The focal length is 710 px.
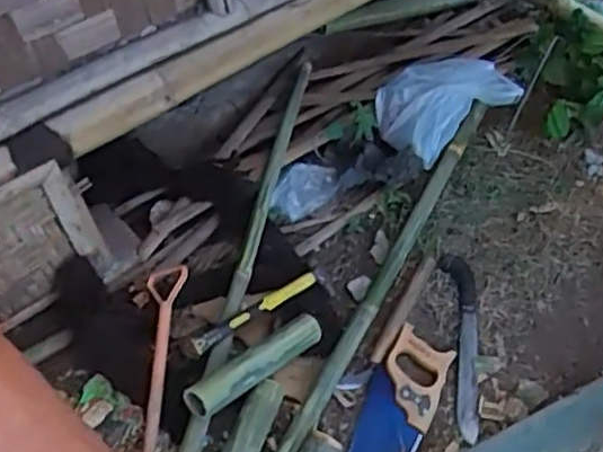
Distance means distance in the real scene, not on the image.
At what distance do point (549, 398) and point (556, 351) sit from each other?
0.100 meters

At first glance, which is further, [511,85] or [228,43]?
[511,85]

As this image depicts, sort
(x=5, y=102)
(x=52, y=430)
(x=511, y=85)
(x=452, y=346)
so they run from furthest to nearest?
1. (x=511, y=85)
2. (x=452, y=346)
3. (x=5, y=102)
4. (x=52, y=430)

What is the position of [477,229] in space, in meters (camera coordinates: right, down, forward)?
(0.390, 0.008, 1.537)

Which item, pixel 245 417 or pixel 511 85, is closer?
pixel 245 417

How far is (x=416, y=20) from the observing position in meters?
1.994

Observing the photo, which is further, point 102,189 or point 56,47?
point 102,189

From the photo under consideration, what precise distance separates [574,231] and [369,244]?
453mm

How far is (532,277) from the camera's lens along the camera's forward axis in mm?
1444

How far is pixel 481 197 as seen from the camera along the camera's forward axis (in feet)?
5.184

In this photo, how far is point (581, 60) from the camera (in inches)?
63.88

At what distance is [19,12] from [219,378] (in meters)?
0.683

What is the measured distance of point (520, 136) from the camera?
1688mm

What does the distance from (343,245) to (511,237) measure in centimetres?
36.9

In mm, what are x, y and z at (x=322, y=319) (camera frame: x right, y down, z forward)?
(48, 189, 1471)

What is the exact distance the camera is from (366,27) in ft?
6.456

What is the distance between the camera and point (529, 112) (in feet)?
5.420

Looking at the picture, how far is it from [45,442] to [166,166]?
1.370 m

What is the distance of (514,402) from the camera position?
1.304m

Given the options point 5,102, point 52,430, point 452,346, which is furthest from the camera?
point 452,346

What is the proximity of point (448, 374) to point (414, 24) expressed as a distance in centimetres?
107.0

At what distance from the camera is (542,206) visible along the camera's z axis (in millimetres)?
1537

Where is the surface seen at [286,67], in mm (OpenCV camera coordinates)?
(-36, -440, 1973)
